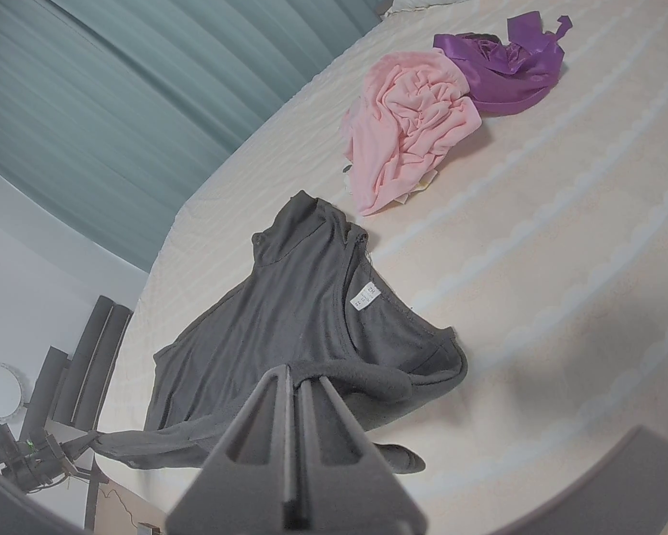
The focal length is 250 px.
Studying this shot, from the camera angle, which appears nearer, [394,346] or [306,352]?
[394,346]

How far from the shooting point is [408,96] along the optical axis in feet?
0.845

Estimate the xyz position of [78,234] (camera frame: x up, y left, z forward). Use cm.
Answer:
(25.4, 246.1, 162.2)

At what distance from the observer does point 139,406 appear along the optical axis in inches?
18.43

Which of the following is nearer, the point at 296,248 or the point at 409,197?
the point at 409,197

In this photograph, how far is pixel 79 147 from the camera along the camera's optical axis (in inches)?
42.61

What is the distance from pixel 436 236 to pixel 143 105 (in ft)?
5.915

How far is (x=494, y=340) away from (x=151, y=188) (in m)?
2.123

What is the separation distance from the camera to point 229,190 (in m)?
0.847

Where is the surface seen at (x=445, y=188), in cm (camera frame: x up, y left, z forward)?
(9.1, -13.6, 28.5)

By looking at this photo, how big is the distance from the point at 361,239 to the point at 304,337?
13.1cm

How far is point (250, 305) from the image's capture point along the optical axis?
1.292 feet

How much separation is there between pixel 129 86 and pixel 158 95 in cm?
21.6

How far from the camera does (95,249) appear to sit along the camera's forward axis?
176.0 centimetres

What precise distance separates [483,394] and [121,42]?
1968 millimetres

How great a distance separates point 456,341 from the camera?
0.206 m

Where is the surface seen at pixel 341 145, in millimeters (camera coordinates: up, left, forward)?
(249, -22, 479)

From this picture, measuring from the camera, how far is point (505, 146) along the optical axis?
25.2cm

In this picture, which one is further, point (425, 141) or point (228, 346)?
point (228, 346)

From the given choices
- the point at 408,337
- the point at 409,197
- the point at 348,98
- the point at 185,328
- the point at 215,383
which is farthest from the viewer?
the point at 348,98

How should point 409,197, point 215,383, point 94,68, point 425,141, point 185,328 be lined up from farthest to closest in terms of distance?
point 94,68 → point 185,328 → point 215,383 → point 409,197 → point 425,141

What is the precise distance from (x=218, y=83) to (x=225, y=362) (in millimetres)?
1520

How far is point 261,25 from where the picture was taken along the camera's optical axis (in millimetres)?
932
